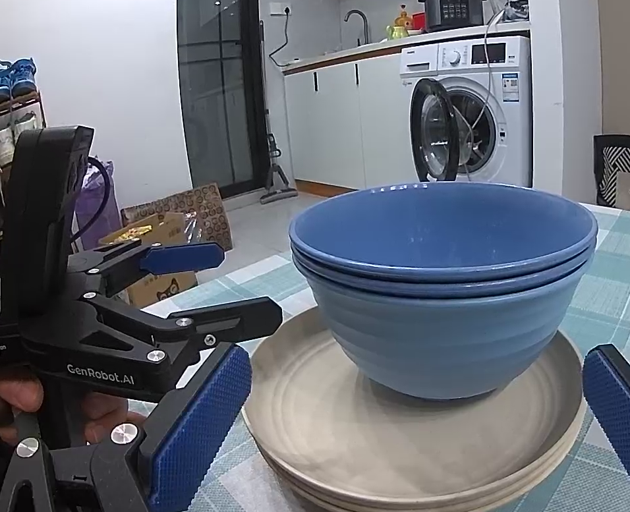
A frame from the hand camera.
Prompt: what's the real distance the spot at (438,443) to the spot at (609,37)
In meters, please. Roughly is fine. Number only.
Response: 1.95

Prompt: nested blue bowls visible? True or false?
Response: True

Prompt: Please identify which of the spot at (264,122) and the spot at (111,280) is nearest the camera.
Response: spot at (111,280)

